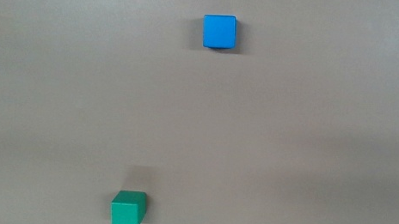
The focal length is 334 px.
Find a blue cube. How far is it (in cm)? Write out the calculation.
Pixel: (219, 31)
Edge pixels: (202, 32), (236, 32)
Apparent size = 236 - 202 = 34 px
Actual size ≈ 5.4 cm
Depth = focal length × actual size / apparent size = 334 × 5.4 / 34 = 53.0 cm
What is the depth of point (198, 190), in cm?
63.8
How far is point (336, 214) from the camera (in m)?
0.644
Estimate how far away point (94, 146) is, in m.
0.621
